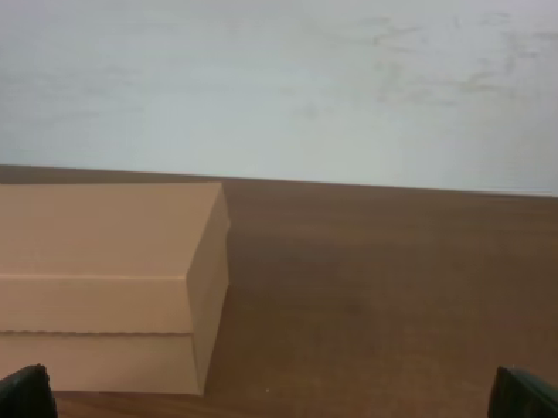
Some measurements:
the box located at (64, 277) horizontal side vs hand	Left.
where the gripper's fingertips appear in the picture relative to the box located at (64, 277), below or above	Below.
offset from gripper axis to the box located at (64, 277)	12.3 centimeters left; 6.8 centimeters down.
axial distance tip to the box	15.4 centimeters.
